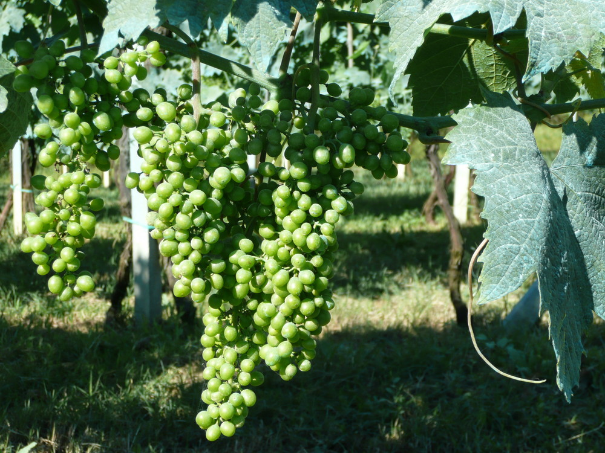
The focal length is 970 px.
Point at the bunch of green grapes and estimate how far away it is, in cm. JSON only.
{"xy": [253, 226], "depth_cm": 74.3}
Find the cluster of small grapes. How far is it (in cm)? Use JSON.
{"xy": [74, 148], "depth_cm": 72.0}
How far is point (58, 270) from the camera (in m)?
0.723
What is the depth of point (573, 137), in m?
0.799
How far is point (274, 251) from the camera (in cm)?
71.4
